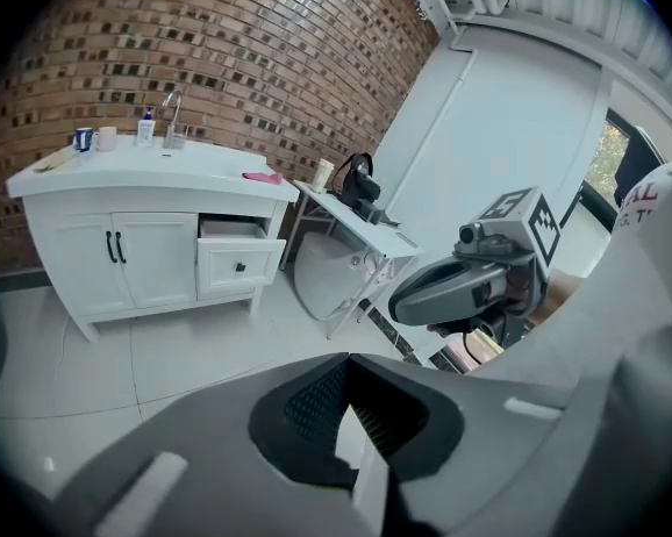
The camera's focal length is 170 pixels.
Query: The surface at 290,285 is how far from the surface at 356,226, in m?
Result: 0.814
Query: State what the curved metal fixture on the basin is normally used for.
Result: It is a faucet, normally used to supply running water for washing.
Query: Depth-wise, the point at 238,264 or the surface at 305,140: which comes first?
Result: point at 238,264
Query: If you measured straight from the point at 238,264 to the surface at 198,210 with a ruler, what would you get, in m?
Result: 0.247
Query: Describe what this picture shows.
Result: A gripper's wide-angle view shows a room with a brick-patterned wall, a white vanity cabinet with a sink, a small white table, and a second hand-held gripper with black-and-white markers on the right.
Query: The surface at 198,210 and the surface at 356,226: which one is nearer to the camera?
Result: surface at 198,210
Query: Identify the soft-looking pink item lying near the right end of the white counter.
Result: It looks like a pink cloth.
